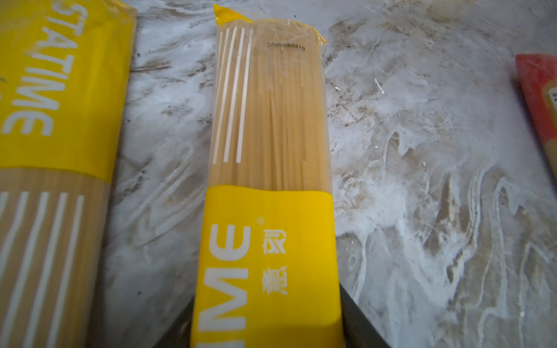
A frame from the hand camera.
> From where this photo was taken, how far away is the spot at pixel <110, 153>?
4.3 inches.
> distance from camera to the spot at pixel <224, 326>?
2.6 inches.
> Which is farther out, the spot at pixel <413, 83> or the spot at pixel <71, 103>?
The spot at pixel <413, 83>.
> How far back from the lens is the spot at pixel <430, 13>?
9.6 inches.
